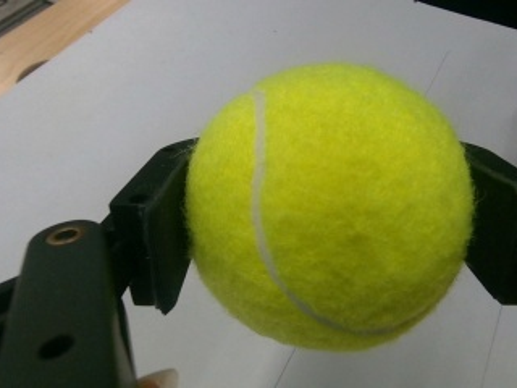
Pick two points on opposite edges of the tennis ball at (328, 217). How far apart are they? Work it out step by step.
Physical size ≈ 5.1 cm
Endpoints: (328, 65), (328, 348)
Apparent size = 348 - 65 = 283 px
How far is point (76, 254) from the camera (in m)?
0.068
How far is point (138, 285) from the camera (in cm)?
7.8
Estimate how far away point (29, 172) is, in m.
0.244
